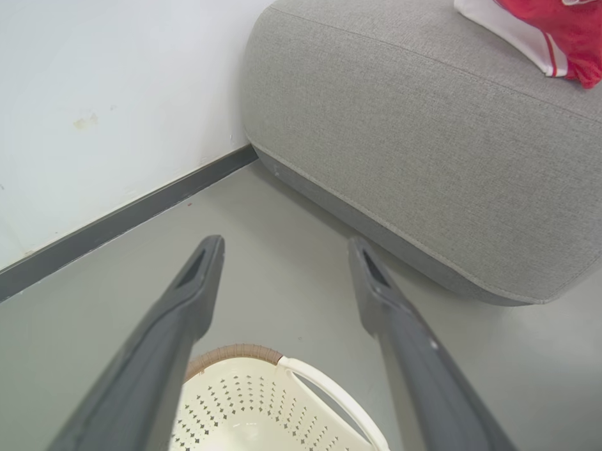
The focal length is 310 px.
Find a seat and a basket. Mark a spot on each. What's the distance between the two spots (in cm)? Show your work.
Seat: pixel (415, 151), depth ≈ 36.1 cm
Basket: pixel (230, 352), depth ≈ 29.0 cm
Offset across the image ≈ 29.3 cm
Depth offset = 36.1 - 29.0 = 7.1 cm
Total distance = √(offset across the image² + depth offset²) = √(29.3² + 7.1²) = 30.1 cm
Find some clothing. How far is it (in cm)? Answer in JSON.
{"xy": [569, 30], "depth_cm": 25.7}
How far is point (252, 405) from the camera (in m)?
0.353
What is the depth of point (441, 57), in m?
0.325
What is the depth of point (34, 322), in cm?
44.7
